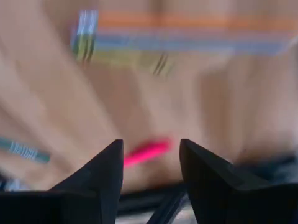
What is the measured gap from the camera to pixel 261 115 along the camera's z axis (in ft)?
0.820

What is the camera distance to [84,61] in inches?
6.63

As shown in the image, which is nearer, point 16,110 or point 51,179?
point 16,110

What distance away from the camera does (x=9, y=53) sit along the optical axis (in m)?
0.154

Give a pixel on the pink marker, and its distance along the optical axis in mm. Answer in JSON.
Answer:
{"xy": [146, 152], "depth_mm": 280}

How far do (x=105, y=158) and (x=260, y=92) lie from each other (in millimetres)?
200

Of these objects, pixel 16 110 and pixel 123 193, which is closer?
pixel 16 110

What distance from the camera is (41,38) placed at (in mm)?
149

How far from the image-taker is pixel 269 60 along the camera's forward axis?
192 mm

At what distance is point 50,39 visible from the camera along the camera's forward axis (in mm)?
151

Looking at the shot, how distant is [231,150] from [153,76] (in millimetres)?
182

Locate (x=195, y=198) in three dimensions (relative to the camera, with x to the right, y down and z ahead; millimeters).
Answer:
(19, 36, 85)

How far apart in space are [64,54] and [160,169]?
8.92 inches

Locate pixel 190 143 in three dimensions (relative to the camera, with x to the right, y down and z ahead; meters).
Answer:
(0.020, 0.015, 0.099)

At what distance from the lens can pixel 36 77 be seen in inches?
6.82

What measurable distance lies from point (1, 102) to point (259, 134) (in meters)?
0.310

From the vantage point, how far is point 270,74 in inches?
8.07
